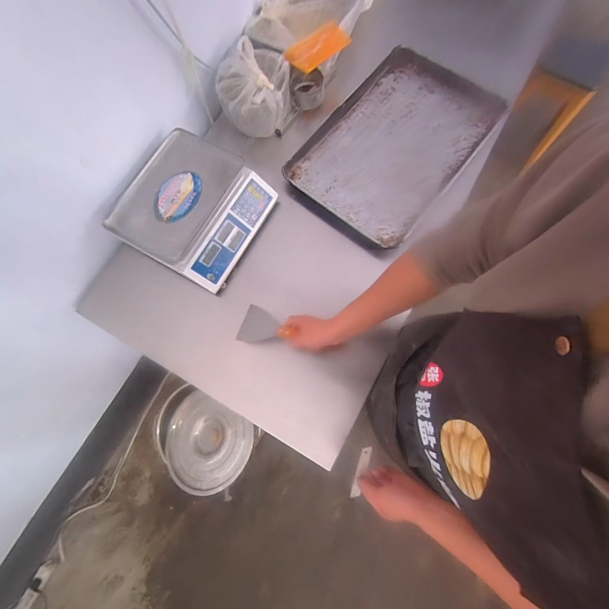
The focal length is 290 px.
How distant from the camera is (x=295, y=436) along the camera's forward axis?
2.358 feet

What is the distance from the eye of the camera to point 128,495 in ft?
4.640

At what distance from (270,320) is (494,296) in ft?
1.783

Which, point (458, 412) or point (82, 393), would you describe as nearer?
point (458, 412)

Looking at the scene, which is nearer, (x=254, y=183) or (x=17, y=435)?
(x=254, y=183)

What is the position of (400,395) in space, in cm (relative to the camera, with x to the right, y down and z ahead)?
(17.2, 16.2, 51.4)

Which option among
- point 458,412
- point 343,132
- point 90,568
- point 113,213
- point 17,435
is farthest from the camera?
point 90,568

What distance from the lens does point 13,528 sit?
1.129 meters

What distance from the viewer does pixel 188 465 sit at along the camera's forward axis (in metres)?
1.083

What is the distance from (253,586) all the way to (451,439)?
158.1cm

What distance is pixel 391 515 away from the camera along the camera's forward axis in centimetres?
51.1

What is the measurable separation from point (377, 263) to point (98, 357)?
1096 millimetres

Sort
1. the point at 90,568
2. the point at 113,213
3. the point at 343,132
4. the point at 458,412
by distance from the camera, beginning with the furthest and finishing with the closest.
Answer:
the point at 90,568
the point at 343,132
the point at 113,213
the point at 458,412

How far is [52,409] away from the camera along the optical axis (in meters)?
1.090

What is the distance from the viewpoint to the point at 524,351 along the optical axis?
25.5 centimetres

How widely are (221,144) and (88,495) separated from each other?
167.4cm

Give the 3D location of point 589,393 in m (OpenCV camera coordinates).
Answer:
(0.196, 0.061, 0.198)

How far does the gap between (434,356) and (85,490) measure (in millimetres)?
1752

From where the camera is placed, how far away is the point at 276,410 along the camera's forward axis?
29.49 inches

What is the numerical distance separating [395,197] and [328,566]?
160.2cm

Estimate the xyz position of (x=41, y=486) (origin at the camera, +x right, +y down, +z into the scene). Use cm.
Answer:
(-107.8, 74.8, 118.1)

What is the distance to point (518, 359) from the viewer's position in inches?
10.28

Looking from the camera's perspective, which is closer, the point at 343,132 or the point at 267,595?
the point at 343,132
